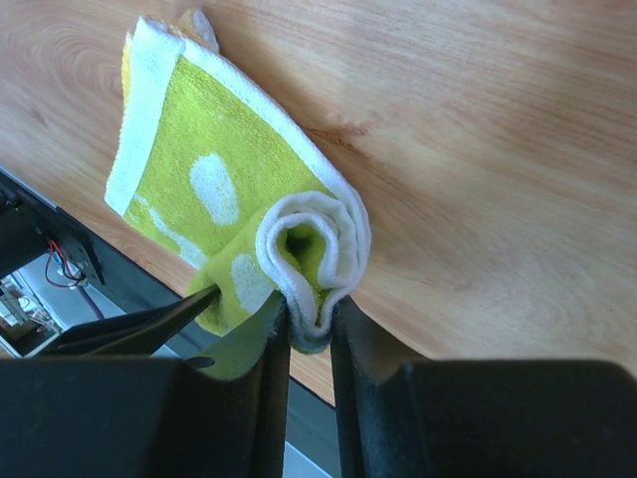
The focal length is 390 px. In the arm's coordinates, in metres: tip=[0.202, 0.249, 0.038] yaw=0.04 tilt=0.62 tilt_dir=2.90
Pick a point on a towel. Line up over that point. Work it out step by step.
Towel: at (217, 176)
Going straight down, the gripper lands at: (347, 251)
Offset right in the picture ≈ -0.054 m
Offset up in the picture ≈ 0.027 m
Picture right, in the arm's axes = (cos(yaw), sin(yaw)) = (cos(0.04), sin(0.04)) = (0.999, 0.040)
Picture up, in the arm's axes = (-sin(yaw), cos(yaw)) = (-0.040, 0.999)
Move = offset right * picture right + offset up * picture up = -0.054 * (0.999, 0.040) + 0.027 * (-0.040, 0.999) = (-0.055, 0.025) m
New position = tip + move = (0.202, 0.249) + (-0.055, 0.025) = (0.147, 0.274) m
Distance to move = sqrt((-0.055)^2 + 0.025^2) = 0.060 m
Lined up already (within 0.02 m)? 0.060 >= 0.02, so no
